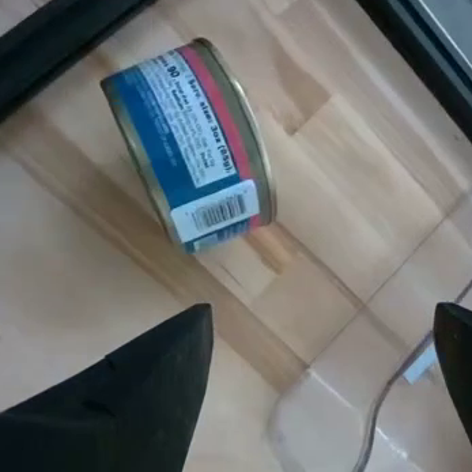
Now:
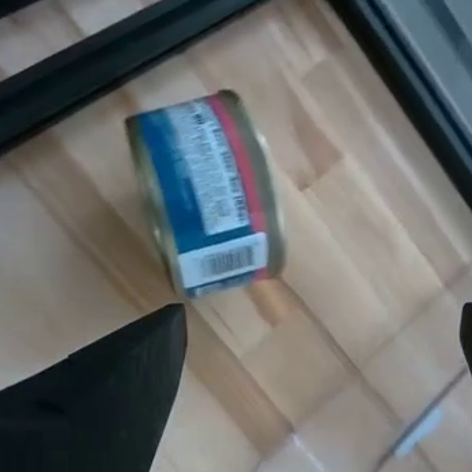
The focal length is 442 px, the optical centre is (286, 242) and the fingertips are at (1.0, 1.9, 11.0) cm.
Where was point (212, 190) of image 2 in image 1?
[195, 142]
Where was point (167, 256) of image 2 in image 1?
[162, 214]
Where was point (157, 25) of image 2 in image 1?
out of view
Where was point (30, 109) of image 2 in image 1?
[6, 83]
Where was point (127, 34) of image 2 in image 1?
out of view
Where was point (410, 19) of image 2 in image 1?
out of view
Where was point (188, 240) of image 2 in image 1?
[178, 195]
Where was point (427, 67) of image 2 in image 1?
out of view
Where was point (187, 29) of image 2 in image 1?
out of view
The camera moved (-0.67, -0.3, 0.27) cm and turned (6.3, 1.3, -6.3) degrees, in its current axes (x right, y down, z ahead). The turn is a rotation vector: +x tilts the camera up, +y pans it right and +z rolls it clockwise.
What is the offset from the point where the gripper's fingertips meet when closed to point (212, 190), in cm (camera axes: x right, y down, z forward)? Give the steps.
Same point in image 1: (195, 142)
Lens distortion: small
Without the rotation = (195, 142) rotated by (-6.3, -1.3, 6.3) degrees = (195, 182)
Disparity in x = 195 - 212 = -17 px
Pixels from centre = 195 - 286 = -91 px
Depth = (focal length * move right - pixels from centre * move ahead) / disparity = (442 * (-0.67) - (-91) * 0.27) / (-17) = (-296.14 - (-24.57)) / (-17) = -271.57 / (-17) = 16.0 cm
Right of the camera = (x - centre x) * depth / focal length = (212 - 286) * 16.0 / 442 = -2.7 cm
Down from the camera = (y - centre y) * depth / focal length = (190 - 242) * 16.0 / 442 = -1.9 cm
Offset = (right, down, depth) - fingertips = (-2.7, -1.9, 16.0) - (1.0, 1.9, 11.0) = (-3.7, -3.8, 5.0) cm
Would closing now pinch that exact spot? no
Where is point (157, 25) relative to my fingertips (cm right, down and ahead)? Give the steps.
Same point in image 1: out of view, so can't triangulate
Depth by eye ≈ 21.7 cm
Right of the camera ≈ -6.4 cm
Down from the camera ≈ -10.8 cm
Offset = (right, down, depth) - fingertips = (-6.4, -10.8, 21.7) - (1.0, 1.9, 11.0) = (-7.4, -12.7, 10.7) cm
Would closing now pinch that exact spot? no
